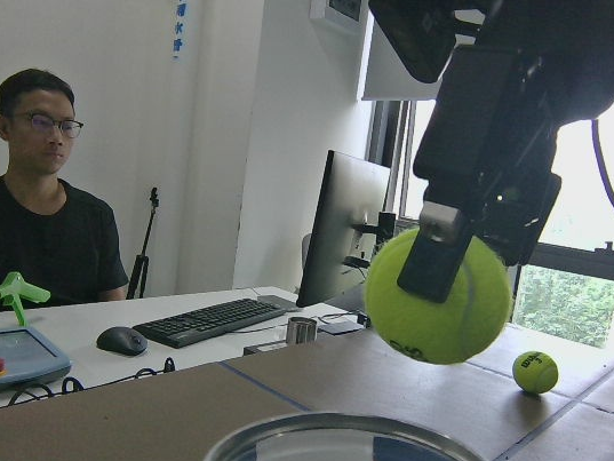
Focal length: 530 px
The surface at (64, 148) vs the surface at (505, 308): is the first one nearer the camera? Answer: Nope
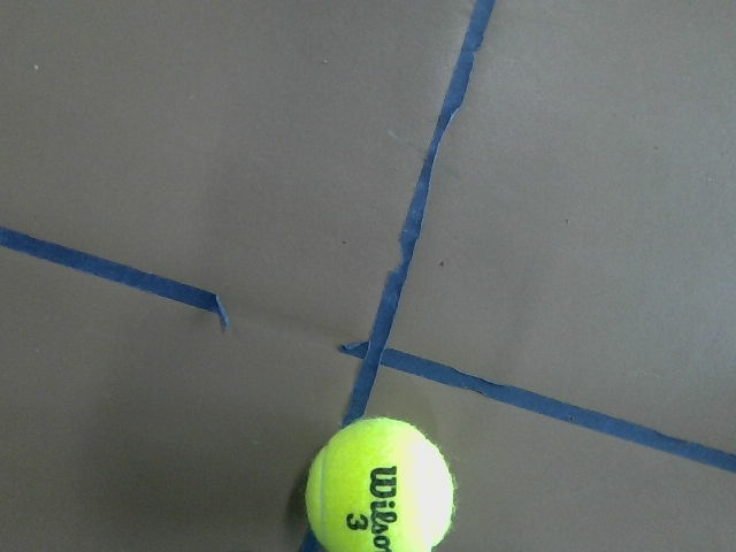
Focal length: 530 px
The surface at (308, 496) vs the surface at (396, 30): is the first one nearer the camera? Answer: Yep
